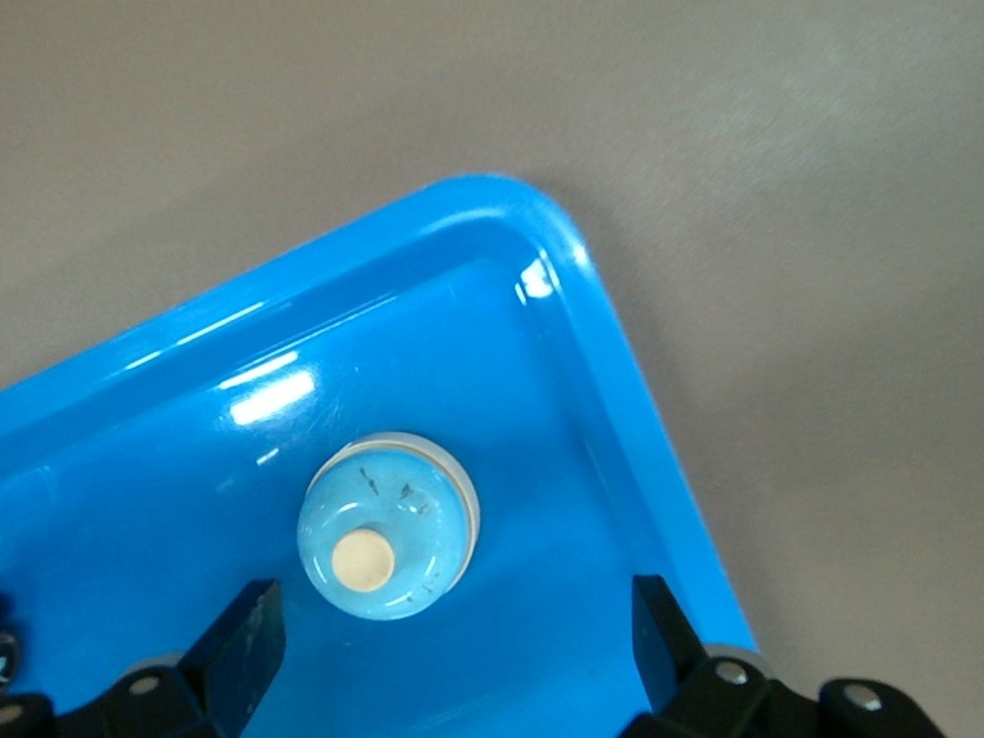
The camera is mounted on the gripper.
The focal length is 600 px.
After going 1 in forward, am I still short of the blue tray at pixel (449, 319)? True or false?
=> true
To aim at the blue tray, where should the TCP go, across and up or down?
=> The move is 0.2 in left and 2.8 in up.
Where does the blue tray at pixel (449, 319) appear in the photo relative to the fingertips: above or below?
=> The blue tray at pixel (449, 319) appears above the fingertips in the photo.
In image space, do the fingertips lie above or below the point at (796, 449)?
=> The fingertips appear below the point at (796, 449) in the camera image.
